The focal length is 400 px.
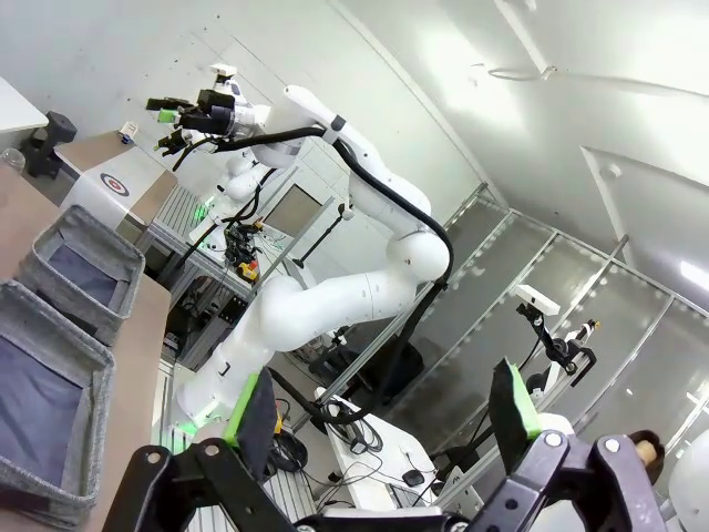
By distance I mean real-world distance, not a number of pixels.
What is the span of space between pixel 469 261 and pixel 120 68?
361.7 centimetres

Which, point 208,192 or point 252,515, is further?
point 208,192

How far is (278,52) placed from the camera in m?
2.976

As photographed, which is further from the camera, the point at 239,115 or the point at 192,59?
the point at 192,59

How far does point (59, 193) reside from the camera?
2.574 m

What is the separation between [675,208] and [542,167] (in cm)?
120.0

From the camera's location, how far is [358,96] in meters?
3.348

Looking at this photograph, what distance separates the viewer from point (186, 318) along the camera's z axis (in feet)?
7.559

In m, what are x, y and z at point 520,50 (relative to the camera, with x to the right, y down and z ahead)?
(0.952, -1.321, 2.001)

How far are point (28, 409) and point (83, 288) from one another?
348 mm

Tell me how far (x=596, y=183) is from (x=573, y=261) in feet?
2.477

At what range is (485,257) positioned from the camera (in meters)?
3.650

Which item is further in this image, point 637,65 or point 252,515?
point 637,65

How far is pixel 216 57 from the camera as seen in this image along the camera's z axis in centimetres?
283.7

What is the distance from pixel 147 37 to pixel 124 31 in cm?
22.4

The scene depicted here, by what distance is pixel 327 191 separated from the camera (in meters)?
3.633

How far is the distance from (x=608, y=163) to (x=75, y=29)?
4.155 meters

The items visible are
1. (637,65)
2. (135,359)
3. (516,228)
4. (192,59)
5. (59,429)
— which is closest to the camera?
(59,429)

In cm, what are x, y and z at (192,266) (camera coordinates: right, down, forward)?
(-80.0, -3.3, 181.6)

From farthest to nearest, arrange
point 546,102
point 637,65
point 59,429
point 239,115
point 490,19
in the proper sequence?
point 546,102
point 490,19
point 637,65
point 239,115
point 59,429

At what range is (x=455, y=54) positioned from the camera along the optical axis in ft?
8.587

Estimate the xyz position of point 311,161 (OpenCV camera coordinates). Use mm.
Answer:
(-423, -996, 3471)

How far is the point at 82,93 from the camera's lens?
2.571 metres
